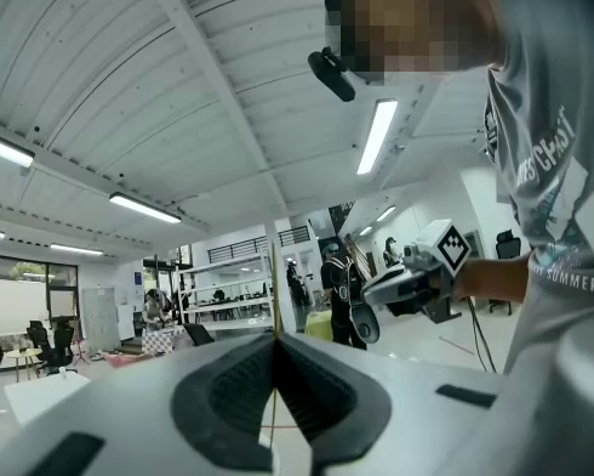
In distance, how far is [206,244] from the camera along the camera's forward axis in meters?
4.92

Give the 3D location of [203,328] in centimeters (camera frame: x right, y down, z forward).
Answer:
(-103.0, 101.7, 173.6)

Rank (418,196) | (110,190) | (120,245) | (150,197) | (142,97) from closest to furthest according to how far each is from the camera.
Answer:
1. (142,97)
2. (110,190)
3. (150,197)
4. (120,245)
5. (418,196)

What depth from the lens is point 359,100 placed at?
170.5 cm

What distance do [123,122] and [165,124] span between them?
1.325 ft

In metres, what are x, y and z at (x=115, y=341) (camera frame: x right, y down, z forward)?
(-4.852, 2.847, 3.100)

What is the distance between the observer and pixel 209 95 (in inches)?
48.33

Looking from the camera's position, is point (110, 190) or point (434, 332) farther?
point (434, 332)

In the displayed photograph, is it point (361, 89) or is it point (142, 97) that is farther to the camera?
point (361, 89)

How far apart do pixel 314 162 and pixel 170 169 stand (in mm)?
2021

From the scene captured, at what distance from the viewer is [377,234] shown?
5553 millimetres

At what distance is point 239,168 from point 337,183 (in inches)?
79.81

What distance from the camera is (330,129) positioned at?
2.08m

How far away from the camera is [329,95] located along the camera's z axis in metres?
1.59

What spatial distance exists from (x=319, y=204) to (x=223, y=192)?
1.94 m

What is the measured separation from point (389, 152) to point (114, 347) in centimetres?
776.5

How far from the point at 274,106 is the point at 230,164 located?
3.214ft

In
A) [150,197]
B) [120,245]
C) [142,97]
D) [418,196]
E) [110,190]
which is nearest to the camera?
[142,97]

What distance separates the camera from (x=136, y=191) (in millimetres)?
1956

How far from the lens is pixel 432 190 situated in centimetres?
371.3

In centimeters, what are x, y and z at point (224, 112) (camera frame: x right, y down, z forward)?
(-64.8, -120.3, 145.7)

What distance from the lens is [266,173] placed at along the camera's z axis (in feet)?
7.49
